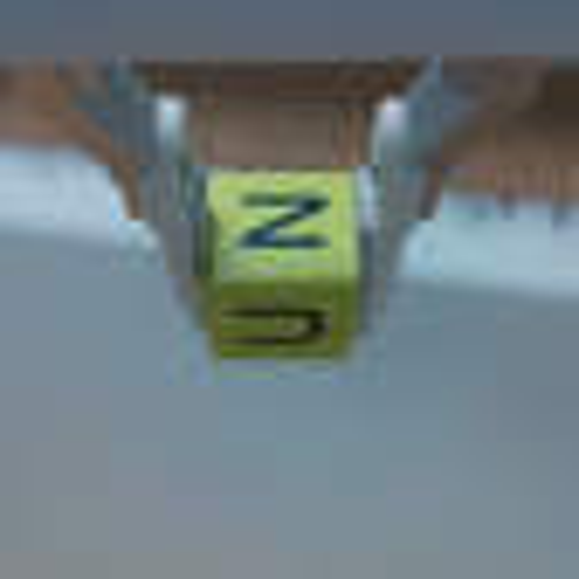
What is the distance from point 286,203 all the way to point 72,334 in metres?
0.14

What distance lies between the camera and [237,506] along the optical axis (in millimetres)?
316

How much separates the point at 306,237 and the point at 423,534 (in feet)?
0.55

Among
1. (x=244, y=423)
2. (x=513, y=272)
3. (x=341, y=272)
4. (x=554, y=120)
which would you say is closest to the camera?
(x=341, y=272)

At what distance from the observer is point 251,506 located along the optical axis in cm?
31.4

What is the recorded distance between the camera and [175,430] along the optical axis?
0.30 meters

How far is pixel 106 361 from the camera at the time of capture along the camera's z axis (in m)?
0.29

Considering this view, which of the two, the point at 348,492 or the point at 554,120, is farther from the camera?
the point at 554,120

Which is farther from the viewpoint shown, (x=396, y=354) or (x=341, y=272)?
(x=396, y=354)

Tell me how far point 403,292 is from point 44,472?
0.19 metres

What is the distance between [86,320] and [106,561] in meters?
0.13

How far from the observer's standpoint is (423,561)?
308 millimetres

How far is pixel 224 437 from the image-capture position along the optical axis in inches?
11.81

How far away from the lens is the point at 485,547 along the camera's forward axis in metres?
0.30

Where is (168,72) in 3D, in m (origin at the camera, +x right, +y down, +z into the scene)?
(-0.079, -0.135, 0.450)

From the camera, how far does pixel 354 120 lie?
1.234 ft

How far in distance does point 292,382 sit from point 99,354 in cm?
7.9

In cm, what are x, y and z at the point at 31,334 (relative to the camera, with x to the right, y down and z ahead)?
(-10.7, 1.8, 29.5)

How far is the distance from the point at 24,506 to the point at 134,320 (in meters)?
0.12

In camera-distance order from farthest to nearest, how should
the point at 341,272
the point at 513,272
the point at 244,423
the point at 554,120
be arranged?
the point at 554,120
the point at 244,423
the point at 513,272
the point at 341,272

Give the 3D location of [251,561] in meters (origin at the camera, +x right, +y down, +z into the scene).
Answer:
(-0.020, 0.122, 0.328)

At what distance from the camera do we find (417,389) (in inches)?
10.70

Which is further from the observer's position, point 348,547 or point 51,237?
point 348,547
